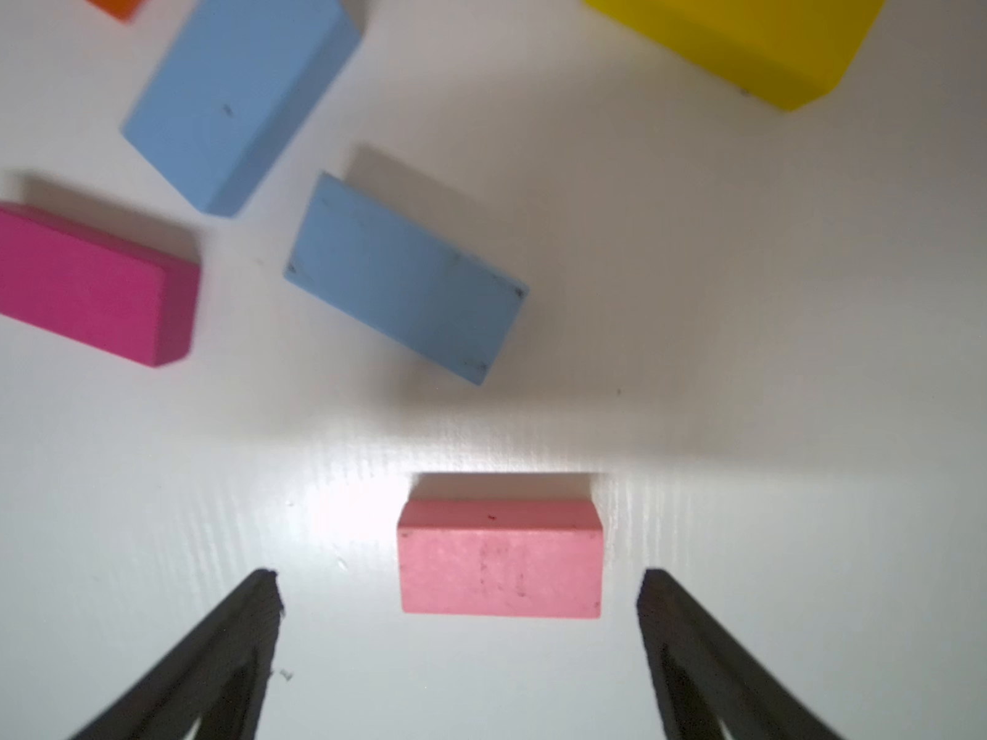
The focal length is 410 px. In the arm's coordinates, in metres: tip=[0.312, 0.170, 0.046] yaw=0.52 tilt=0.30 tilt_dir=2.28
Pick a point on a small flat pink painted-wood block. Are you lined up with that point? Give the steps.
Small flat pink painted-wood block: pixel (501, 557)
Where the gripper would land: (458, 538)
Gap right in the image ≈ 0.013 m
Gap up in the image ≈ -0.006 m
Image right, in the arm's axes = (cos(yaw), sin(yaw)) = (cos(0.52), sin(0.52)) = (0.868, 0.497)
Image up, in the arm's axes = (-sin(yaw), cos(yaw)) = (-0.497, 0.868)
Move = gap right · image right + gap up · image up = 0.013 · (0.868, 0.497) + (-0.006) · (-0.497, 0.868) = (0.014, 0.001) m
New position = tip + move = (0.312, 0.170) + (0.014, 0.001) = (0.326, 0.171) m
Length of the move = √(0.014² + 0.001²) = 0.014 m
Lined up (within 0.02 m)? 0.014 < 0.02, so yes
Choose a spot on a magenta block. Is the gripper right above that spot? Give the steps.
Magenta block: pixel (74, 281)
Where the gripper would land: (458, 538)
Gap right in the image ≈ -0.106 m
Gap up in the image ≈ 0.068 m
Image right, in the arm's axes = (cos(yaw), sin(yaw)) = (cos(0.52), sin(0.52)) = (0.868, 0.497)
Image up, in the arm's axes = (-sin(yaw), cos(yaw)) = (-0.497, 0.868)
Move = gap right · image right + gap up · image up = -0.106 · (0.868, 0.497) + 0.068 · (-0.497, 0.868) = (-0.126, 0.006) m
New position = tip + move = (0.312, 0.170) + (-0.126, 0.006) = (0.186, 0.176) m
Length of the move = √((-0.126)² + 0.006²) = 0.126 m
Lined up (within 0.02 m)? 0.126 ≥ 0.02, so no
